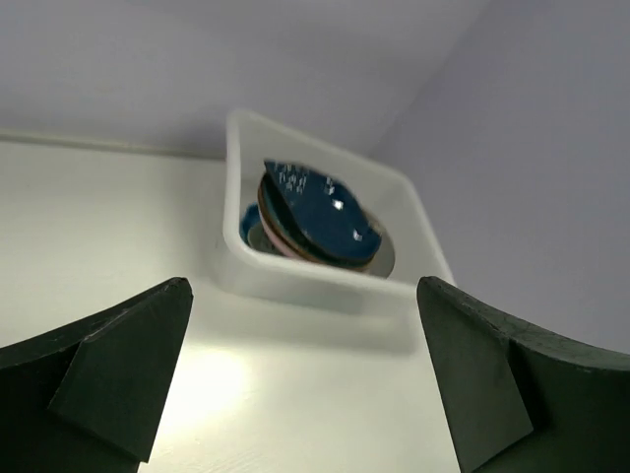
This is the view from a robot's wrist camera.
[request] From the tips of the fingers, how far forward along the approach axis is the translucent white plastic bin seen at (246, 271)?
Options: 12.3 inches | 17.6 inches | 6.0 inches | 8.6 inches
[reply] 8.6 inches
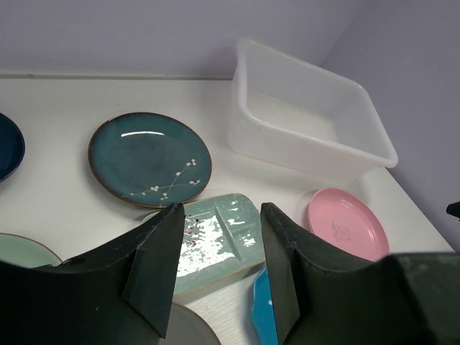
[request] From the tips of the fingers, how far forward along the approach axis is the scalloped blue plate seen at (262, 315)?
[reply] 0.8 inches
